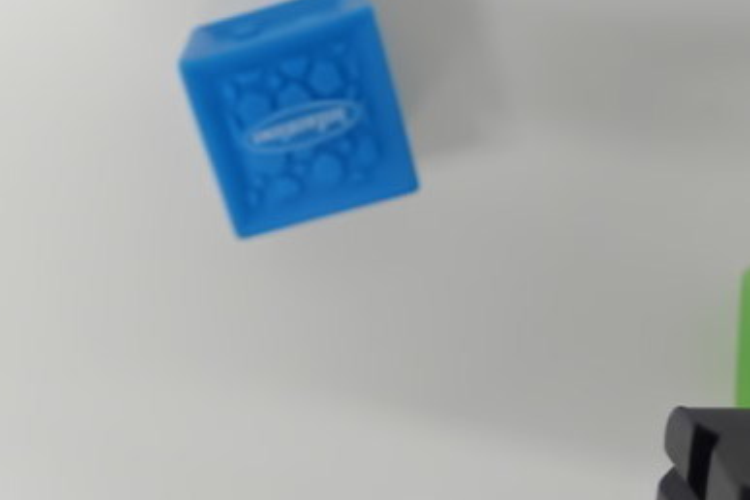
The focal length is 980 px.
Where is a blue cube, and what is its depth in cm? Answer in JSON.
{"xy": [289, 88], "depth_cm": 26.2}
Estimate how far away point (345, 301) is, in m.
0.33
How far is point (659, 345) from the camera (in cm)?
34.1
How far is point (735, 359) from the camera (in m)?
0.34
